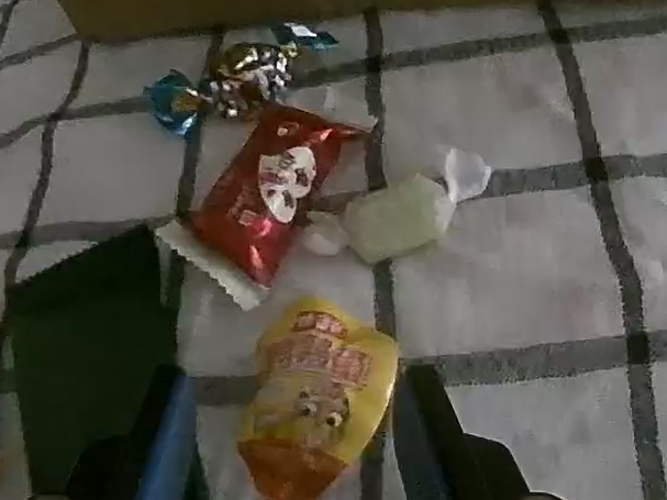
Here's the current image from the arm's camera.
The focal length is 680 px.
> To approach the red packet seen at column 274, row 192 from the side away from the pale green candy seen at column 400, row 220, do I come in from the right or left, in the camera view?
Left.
> If the pale green candy seen at column 400, row 220 and the red packet seen at column 274, row 192 swapped places, which one would move rightward in the picture, the red packet seen at column 274, row 192 or the pale green candy seen at column 400, row 220?
The red packet.
